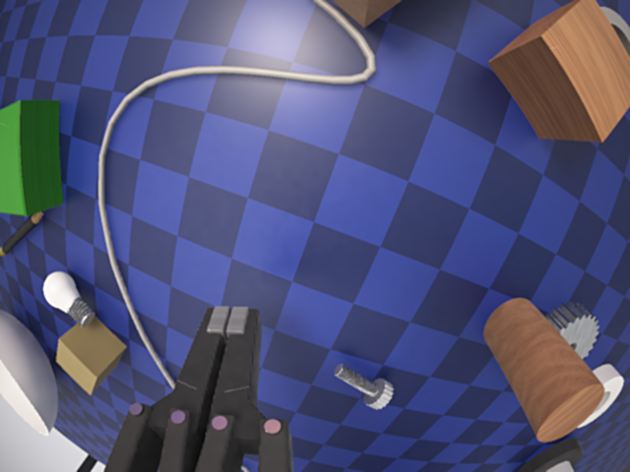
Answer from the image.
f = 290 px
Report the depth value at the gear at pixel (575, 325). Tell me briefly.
About 4.9 in.

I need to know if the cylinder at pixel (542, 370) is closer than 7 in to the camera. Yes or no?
yes

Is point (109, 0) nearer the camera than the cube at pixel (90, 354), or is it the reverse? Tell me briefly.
The closer one is point (109, 0).

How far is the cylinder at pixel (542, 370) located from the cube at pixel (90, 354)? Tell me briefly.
Around 10.9 in.

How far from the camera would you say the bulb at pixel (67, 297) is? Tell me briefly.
The camera is 6.3 in from the bulb at pixel (67, 297).

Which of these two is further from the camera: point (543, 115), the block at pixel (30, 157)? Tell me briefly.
The block at pixel (30, 157) is farther.

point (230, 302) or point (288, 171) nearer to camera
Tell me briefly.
I'd say point (288, 171).

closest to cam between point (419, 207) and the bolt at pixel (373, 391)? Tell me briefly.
The nearer one is point (419, 207).

